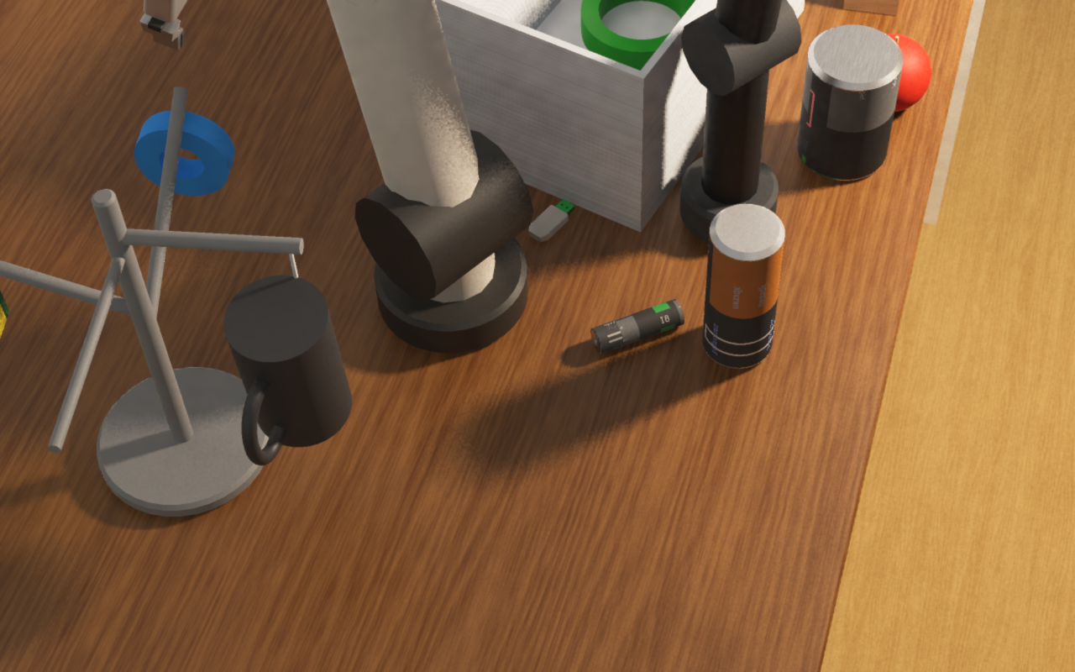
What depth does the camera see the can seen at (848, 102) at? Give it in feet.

Around 4.5 ft

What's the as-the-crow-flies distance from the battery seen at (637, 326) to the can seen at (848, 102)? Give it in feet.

Around 0.8 ft

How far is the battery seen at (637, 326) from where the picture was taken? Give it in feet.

Around 4.4 ft

